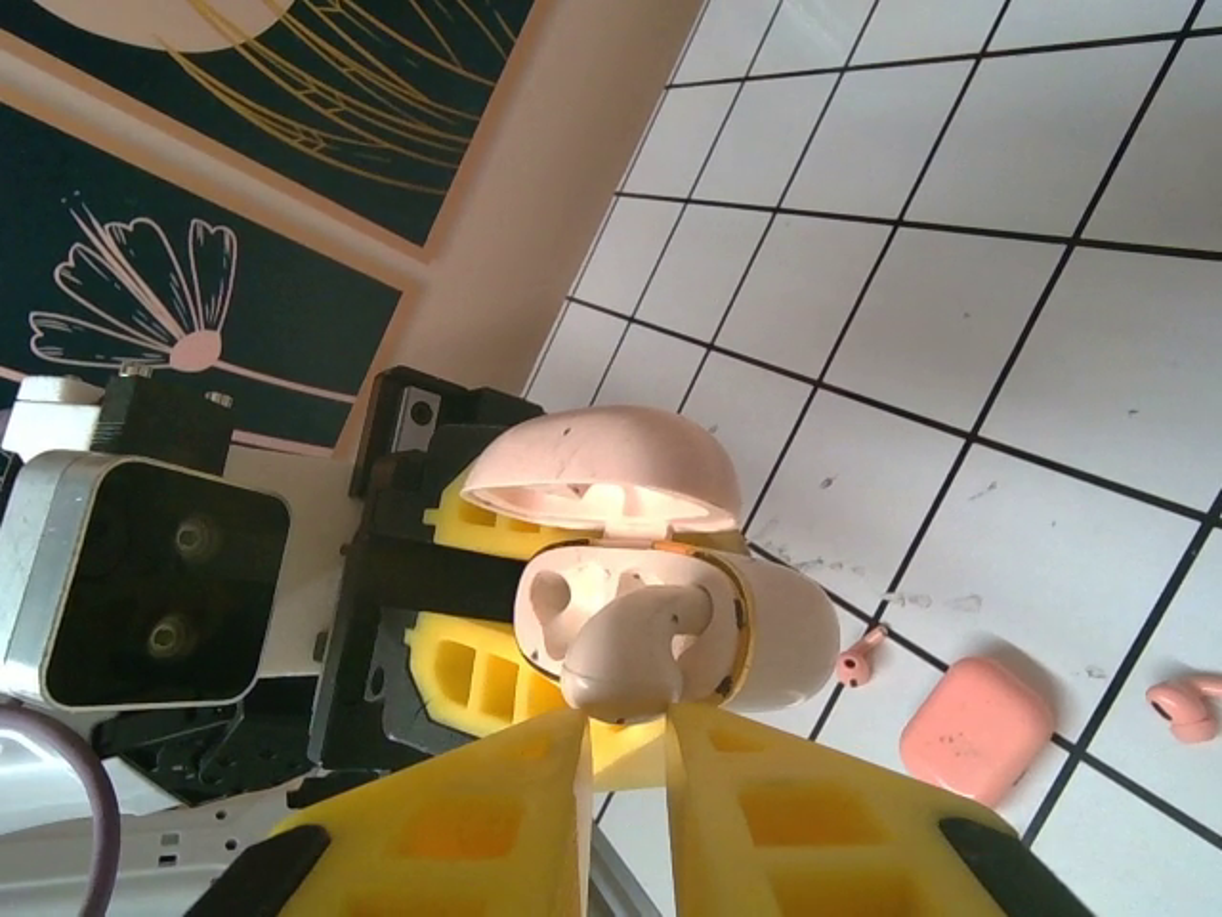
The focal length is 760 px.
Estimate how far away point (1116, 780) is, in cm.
27.5
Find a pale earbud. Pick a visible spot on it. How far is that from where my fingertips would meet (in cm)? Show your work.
Where the fingertips would meet: pixel (627, 744), depth ≈ 9.3 cm
Pale earbud: pixel (621, 677), depth ≈ 9.2 cm
Forward = object depth - fingertip depth = 9.2 - 9.3 = -0.1 cm
Right of the fingertips ≈ -0.1 cm
Down from the fingertips ≈ -0.9 cm
Total distance = sqrt(forward^2 + right^2 + down^2) = sqrt((-0.1)^2 + (-0.1)^2 + (-0.9)^2) = 0.9 cm
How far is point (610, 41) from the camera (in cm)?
69.3
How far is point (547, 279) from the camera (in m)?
0.73
